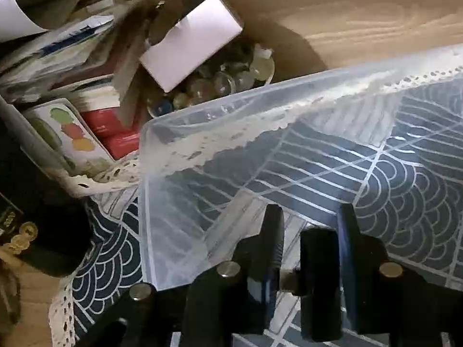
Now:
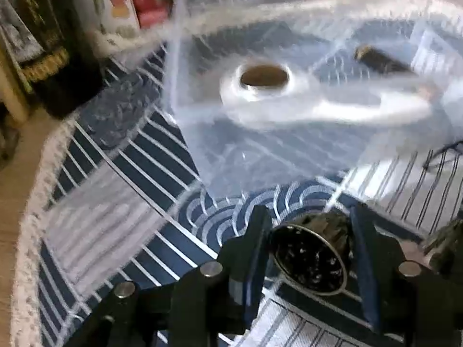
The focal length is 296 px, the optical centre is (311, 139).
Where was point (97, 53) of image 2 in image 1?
[73, 194]
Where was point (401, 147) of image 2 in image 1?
out of view
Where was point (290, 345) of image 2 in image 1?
out of view
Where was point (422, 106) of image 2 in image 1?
out of view
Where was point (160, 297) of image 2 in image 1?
on the gripper
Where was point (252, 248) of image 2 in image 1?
on the gripper
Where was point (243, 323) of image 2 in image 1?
on the gripper
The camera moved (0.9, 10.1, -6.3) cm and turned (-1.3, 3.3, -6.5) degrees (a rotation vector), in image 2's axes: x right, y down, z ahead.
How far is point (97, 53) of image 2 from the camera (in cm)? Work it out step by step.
Same point in image 1: (73, 194)
Lens distortion: too large to triangulate
Estimated depth: about 22.4 cm
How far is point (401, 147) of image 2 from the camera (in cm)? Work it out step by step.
Same point in image 1: out of view, so can't triangulate
Estimated depth: about 18.2 cm
